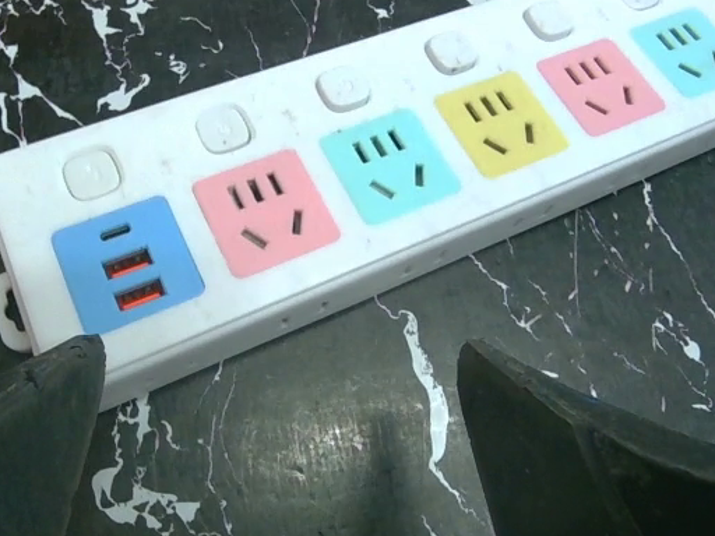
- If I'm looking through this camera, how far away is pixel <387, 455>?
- 18.3 cm
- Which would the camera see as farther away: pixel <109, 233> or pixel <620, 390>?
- Pixel <620, 390>
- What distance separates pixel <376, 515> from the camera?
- 17.5 cm
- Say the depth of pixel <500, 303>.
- 21.0 cm
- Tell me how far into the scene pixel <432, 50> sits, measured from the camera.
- 20.9 cm
